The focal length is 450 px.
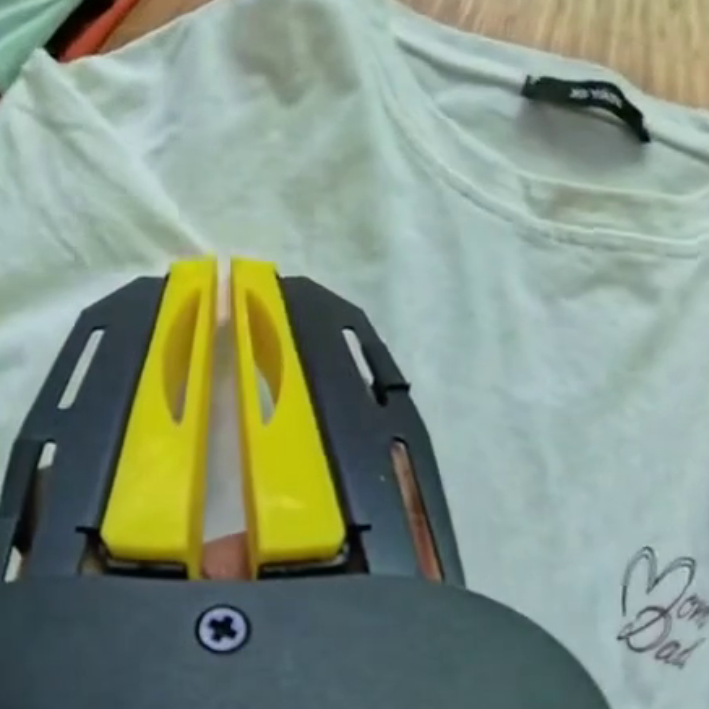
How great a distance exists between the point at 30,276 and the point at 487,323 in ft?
0.626

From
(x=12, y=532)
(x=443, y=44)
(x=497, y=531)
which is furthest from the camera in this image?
(x=443, y=44)

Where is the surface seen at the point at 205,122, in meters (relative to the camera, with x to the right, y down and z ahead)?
(-0.063, -0.103, 0.175)

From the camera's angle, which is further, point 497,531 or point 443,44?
point 443,44

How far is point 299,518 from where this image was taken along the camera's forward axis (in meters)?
0.067

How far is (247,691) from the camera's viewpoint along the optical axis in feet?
0.143

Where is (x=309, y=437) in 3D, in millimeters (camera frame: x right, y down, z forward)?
(-7, 14, 77)

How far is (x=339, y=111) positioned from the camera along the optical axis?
0.166 m

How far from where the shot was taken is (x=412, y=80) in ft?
0.573

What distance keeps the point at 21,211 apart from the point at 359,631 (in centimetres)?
21.9

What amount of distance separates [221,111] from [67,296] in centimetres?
10.7

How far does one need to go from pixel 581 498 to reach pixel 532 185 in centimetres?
11.3

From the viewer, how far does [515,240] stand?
0.162m

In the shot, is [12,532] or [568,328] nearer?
[12,532]

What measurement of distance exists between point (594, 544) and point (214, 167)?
0.204 m

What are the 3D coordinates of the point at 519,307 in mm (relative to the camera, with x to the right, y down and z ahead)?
(59, -15, 158)

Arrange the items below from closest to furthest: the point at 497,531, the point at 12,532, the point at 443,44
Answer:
1. the point at 12,532
2. the point at 497,531
3. the point at 443,44

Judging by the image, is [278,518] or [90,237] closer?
[278,518]

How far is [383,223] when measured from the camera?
0.165 m

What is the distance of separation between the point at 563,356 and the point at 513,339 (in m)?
0.019

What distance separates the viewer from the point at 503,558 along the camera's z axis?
5.71 inches

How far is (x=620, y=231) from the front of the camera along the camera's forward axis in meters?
0.158

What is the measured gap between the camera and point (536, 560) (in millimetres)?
144
